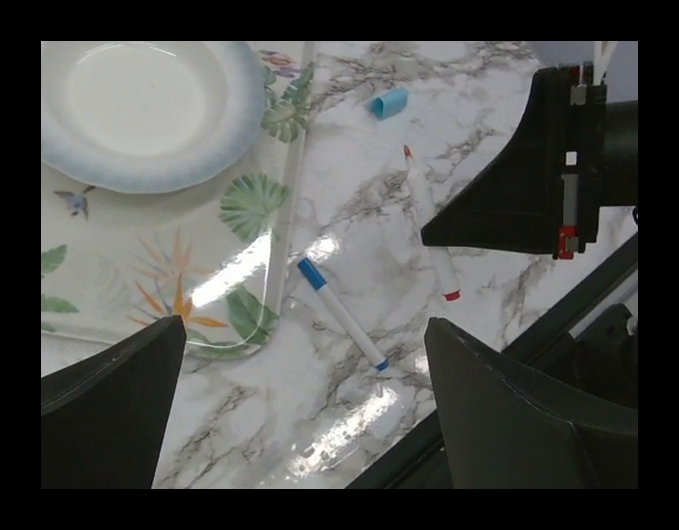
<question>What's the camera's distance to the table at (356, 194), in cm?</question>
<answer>47.0 cm</answer>
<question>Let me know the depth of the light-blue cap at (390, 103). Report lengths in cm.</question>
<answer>50.0 cm</answer>
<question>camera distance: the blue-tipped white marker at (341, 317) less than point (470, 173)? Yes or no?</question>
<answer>yes</answer>
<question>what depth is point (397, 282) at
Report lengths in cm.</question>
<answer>45.6 cm</answer>
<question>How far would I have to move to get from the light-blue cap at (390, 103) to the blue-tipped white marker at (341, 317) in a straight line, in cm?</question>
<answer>24.0 cm</answer>
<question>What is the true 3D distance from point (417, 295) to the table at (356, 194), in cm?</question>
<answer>11.8 cm</answer>
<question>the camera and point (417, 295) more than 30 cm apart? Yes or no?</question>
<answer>yes</answer>
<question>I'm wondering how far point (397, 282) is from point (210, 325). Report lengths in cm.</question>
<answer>18.4 cm</answer>
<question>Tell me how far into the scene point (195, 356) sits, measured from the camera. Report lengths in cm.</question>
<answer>36.7 cm</answer>
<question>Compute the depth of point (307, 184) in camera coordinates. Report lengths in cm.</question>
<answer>45.4 cm</answer>
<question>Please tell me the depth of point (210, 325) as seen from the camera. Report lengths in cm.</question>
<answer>37.6 cm</answer>
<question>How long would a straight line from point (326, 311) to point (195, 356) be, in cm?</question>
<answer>12.0 cm</answer>
